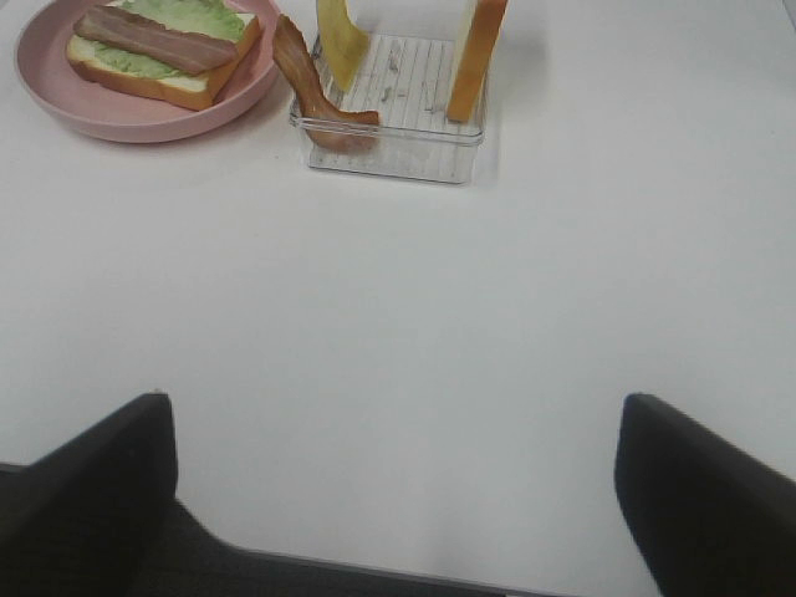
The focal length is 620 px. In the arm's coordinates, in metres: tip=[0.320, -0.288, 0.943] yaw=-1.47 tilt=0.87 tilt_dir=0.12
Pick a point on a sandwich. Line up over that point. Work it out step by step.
Sandwich: pixel (169, 50)
Going straight down, the gripper lands at: (397, 550)
Error right in the image ~ -0.170 m
Error up in the image ~ 0.346 m
Image right, in the arm's axes = (cos(yaw), sin(yaw)) = (cos(-1.47), sin(-1.47)) = (0.101, -0.995)
Image up, in the arm's axes = (-sin(yaw), cos(yaw)) = (0.995, 0.101)
Move = error right * image right + error up * image up = -0.170 * (0.101, -0.995) + 0.346 * (0.995, 0.101) = (0.327, 0.204) m
Goal = tip + move = (0.320, -0.288) + (0.327, 0.204) = (0.647, -0.084) m
Distance to move = sqrt(0.327**2 + 0.204**2) = 0.385 m
Lined up already (within 0.02 m)? 0.385 >= 0.02, so no
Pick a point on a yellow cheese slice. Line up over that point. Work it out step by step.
Yellow cheese slice: pixel (343, 42)
Going straight down, the gripper lands at: (397, 550)
Error right in the image ~ -0.042 m
Error up in the image ~ 0.372 m
Image right, in the arm's axes = (cos(yaw), sin(yaw)) = (cos(-1.47), sin(-1.47)) = (0.101, -0.995)
Image up, in the arm's axes = (-sin(yaw), cos(yaw)) = (0.995, 0.101)
Move = error right * image right + error up * image up = -0.042 * (0.101, -0.995) + 0.372 * (0.995, 0.101) = (0.366, 0.079) m
Goal = tip + move = (0.320, -0.288) + (0.366, 0.079) = (0.686, -0.209) m
Distance to move = sqrt(0.366**2 + 0.079**2) = 0.374 m
Lined up already (within 0.02 m)? 0.374 >= 0.02, so no
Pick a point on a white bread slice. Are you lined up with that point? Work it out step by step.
White bread slice: pixel (479, 31)
Going straight down, the gripper lands at: (397, 550)
Error right in the image ~ 0.055 m
Error up in the image ~ 0.314 m
Image right, in the arm's axes = (cos(yaw), sin(yaw)) = (cos(-1.47), sin(-1.47)) = (0.101, -0.995)
Image up, in the arm's axes = (-sin(yaw), cos(yaw)) = (0.995, 0.101)
Move = error right * image right + error up * image up = 0.055 * (0.101, -0.995) + 0.314 * (0.995, 0.101) = (0.318, -0.023) m
Goal = tip + move = (0.320, -0.288) + (0.318, -0.023) = (0.638, -0.311) m
Distance to move = sqrt(0.318**2 + (-0.023)**2) = 0.319 m
Lined up (within 0.02 m)? 0.319 >= 0.02, so no
